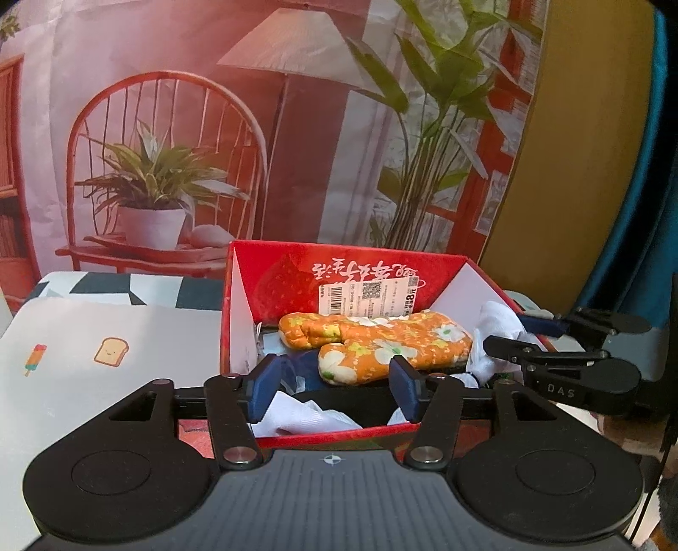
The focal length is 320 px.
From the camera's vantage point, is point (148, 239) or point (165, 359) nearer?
point (165, 359)

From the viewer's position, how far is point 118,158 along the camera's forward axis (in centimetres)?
42.1

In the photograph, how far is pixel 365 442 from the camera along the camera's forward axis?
15.8 centimetres

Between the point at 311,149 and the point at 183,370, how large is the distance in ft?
1.280

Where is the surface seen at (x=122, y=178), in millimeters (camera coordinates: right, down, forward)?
(-371, -188, 443)

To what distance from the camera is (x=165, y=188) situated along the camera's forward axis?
47.6 cm

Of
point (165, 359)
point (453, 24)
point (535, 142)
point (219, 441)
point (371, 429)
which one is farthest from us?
point (535, 142)

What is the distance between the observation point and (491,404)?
0.085 m

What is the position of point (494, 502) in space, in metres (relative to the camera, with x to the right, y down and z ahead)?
(0.029, 0.039, 0.042)

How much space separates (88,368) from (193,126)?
387 millimetres

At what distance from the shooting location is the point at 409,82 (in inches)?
17.72

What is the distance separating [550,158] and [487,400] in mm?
671

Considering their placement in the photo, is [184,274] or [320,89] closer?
[320,89]

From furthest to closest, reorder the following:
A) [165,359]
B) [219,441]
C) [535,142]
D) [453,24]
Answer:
[535,142] > [453,24] > [165,359] > [219,441]

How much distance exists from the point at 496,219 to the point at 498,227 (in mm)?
19

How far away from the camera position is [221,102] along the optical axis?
41.8 centimetres

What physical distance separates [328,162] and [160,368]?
0.409 m

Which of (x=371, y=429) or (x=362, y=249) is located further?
(x=362, y=249)

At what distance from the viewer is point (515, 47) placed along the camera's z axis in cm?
41.4

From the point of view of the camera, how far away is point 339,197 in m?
0.556

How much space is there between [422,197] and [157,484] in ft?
1.999

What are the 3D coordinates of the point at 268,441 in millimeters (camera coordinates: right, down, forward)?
(-32, 75, 138)

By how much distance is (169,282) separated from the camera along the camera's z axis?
17.17 inches
